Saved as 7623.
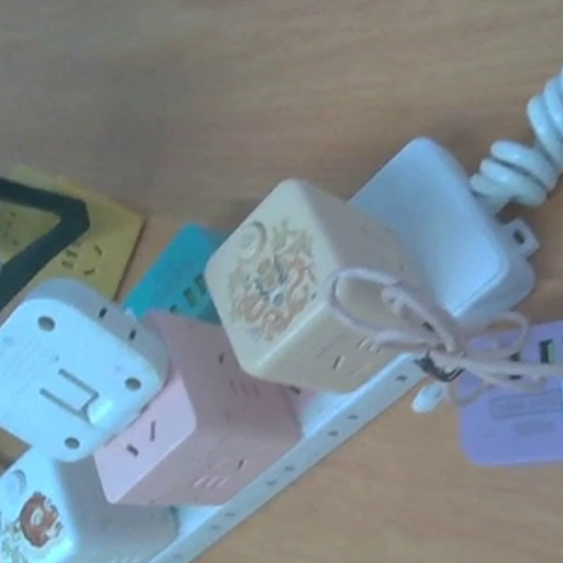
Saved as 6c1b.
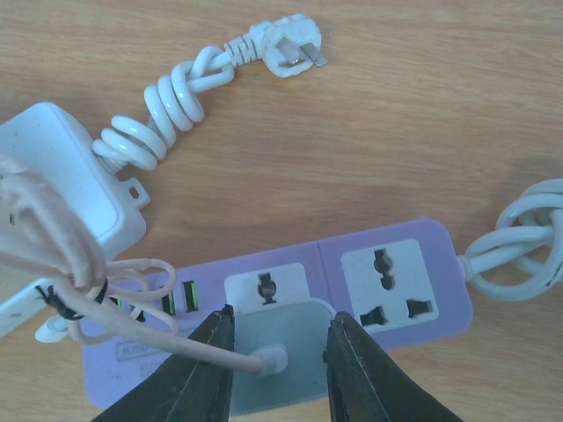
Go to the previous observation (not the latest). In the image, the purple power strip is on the right.
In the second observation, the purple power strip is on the left.
